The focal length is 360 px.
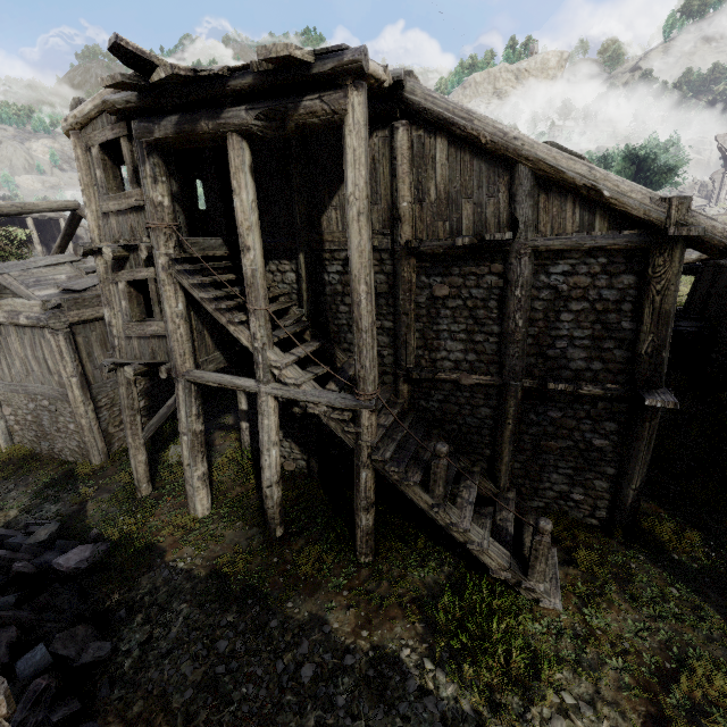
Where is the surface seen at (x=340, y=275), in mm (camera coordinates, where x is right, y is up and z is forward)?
(-563, 2129, 8789)

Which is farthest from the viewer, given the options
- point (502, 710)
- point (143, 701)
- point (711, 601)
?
point (711, 601)

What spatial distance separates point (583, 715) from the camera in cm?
532

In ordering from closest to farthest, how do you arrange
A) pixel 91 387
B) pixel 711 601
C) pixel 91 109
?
pixel 711 601, pixel 91 109, pixel 91 387

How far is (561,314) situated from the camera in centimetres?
728

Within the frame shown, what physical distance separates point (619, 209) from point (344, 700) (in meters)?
9.41

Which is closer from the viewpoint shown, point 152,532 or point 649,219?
point 649,219

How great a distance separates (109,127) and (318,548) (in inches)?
393

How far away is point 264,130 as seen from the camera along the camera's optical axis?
6203 millimetres

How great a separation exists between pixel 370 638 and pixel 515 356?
20.0 feet

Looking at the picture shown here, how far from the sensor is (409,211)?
25.3ft

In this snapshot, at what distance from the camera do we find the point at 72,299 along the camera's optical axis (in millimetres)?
11633

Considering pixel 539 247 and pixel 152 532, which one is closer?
pixel 539 247

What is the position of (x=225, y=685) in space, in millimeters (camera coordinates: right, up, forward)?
(-2330, -5437, 6137)

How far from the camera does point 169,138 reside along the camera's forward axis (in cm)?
682

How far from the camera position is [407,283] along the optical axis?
816 centimetres

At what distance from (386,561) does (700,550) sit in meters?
6.30

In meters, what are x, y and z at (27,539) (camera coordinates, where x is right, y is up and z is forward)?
(-8.54, -4.47, 9.25)

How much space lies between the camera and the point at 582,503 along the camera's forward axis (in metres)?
8.32

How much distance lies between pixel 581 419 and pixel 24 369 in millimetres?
16616

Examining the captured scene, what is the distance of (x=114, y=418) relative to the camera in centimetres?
1302

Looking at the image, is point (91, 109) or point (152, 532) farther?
point (152, 532)

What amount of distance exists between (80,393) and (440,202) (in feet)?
40.2
